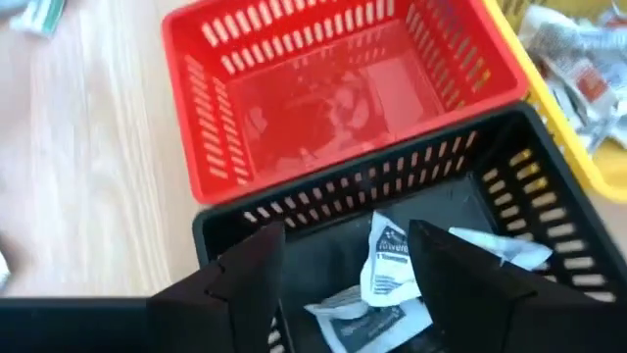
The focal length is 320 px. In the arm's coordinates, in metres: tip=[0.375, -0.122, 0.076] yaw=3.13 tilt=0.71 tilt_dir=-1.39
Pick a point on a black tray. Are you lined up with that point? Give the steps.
Black tray: at (323, 212)
Spot straight below the gripper: (354, 254)
Error right in the picture: about -0.014 m
Error up in the picture: about 0.021 m
Picture right, in the arm's axes = (cos(yaw), sin(yaw)) = (cos(3.13), sin(3.13)) = (-1.000, 0.012)
Picture up, in the arm's axes = (-sin(yaw), cos(yaw)) = (-0.012, -1.000)
Move = error right * picture right + error up * picture up = -0.014 * (-1.000, 0.012) + 0.021 * (-0.012, -1.000) = (0.014, -0.021) m
Goal = tip + move = (0.375, -0.122) + (0.014, -0.021) = (0.389, -0.143) m
Length of the move = sqrt(0.014^2 + (-0.021)^2) = 0.025 m
Lined up (within 0.02 m)? 0.025 >= 0.02, so no
